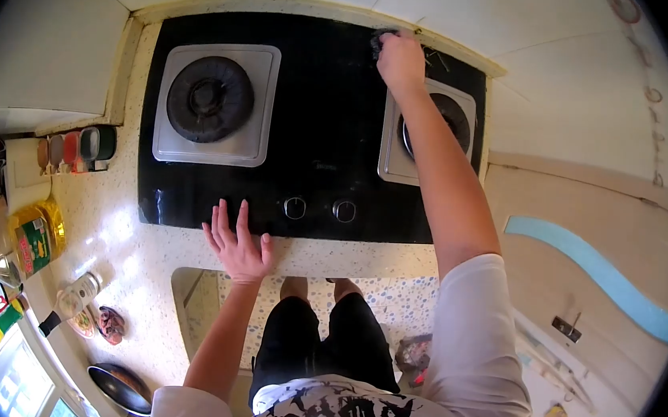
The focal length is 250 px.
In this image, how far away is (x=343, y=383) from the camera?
0.447 metres

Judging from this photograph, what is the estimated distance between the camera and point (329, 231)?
880 millimetres

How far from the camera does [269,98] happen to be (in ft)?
1.316

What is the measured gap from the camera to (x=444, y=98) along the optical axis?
1.435ft

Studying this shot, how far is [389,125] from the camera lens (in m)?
0.452

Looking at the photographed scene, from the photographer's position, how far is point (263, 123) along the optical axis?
0.410 m

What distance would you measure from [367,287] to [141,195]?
2.016 m

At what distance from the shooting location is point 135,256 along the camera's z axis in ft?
1.379

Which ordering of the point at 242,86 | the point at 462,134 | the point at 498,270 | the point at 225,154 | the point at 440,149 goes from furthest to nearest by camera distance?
the point at 462,134, the point at 225,154, the point at 242,86, the point at 440,149, the point at 498,270

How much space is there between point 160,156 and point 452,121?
0.584m

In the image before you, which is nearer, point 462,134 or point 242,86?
point 242,86

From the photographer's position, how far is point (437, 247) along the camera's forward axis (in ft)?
0.950

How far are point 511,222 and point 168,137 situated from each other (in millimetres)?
1534

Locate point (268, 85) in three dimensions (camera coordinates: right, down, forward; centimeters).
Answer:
(-11.7, -22.2, 39.4)

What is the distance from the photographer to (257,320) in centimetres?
137.1

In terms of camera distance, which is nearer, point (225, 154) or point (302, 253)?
point (225, 154)

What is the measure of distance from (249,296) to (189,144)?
30.4 cm

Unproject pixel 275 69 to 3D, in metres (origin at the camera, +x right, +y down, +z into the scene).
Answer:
(-0.104, -0.254, 0.389)

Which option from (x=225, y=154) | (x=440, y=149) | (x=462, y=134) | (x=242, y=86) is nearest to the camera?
(x=440, y=149)

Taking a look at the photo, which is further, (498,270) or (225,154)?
(225,154)

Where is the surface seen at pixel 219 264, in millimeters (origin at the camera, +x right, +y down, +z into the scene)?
(-237, 117, 464)

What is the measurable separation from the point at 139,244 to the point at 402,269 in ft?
1.987

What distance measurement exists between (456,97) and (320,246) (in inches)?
17.75
